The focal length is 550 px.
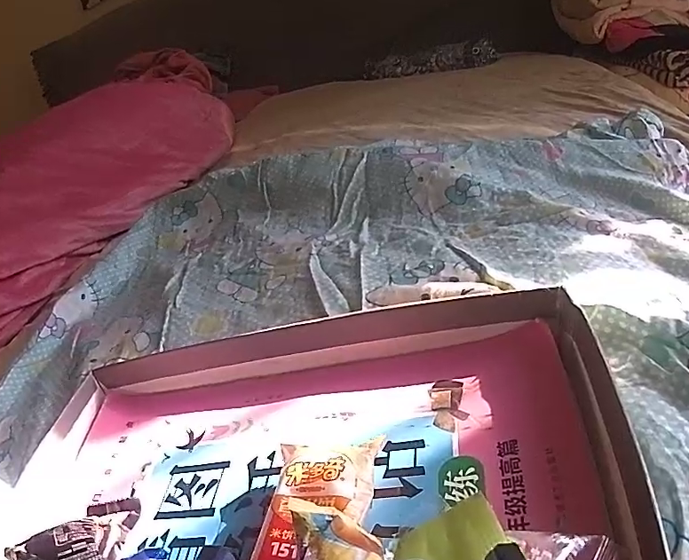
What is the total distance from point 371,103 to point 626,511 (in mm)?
1170

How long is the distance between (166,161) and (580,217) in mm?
708

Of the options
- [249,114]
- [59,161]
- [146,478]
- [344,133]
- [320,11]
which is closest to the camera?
[146,478]

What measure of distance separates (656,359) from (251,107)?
1707mm

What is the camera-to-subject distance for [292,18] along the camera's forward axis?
187.5 cm

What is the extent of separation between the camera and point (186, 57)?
125.7 centimetres

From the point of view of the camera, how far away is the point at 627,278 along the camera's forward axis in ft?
1.099

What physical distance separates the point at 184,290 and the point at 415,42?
1.620 meters

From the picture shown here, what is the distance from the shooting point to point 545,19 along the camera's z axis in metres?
1.675

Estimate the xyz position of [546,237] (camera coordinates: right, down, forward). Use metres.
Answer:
(0.160, -0.040, 0.418)

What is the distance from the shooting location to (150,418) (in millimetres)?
316

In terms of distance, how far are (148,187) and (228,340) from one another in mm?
620

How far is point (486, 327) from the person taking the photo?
0.288m

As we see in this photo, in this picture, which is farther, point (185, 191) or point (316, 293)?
point (185, 191)

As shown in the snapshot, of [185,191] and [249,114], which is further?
[249,114]

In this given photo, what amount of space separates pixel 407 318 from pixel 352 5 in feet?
6.004

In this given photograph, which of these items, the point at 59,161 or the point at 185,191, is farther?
the point at 59,161

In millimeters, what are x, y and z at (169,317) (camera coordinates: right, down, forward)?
(-142, 26, 429)

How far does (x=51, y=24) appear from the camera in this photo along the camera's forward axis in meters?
2.069

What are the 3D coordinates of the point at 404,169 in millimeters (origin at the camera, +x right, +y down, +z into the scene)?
(60, -115, 551)

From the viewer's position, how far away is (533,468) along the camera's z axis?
0.207 meters

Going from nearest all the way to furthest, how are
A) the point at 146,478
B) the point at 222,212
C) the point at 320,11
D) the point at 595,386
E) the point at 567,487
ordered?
the point at 567,487 → the point at 595,386 → the point at 146,478 → the point at 222,212 → the point at 320,11

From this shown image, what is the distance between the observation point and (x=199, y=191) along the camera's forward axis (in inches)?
25.77
